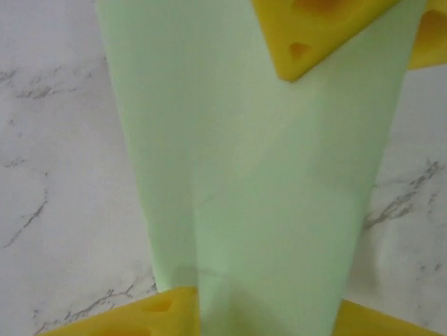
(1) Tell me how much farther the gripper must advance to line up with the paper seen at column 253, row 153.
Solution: Around 0.8 cm.
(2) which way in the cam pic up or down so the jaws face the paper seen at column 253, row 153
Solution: Up.
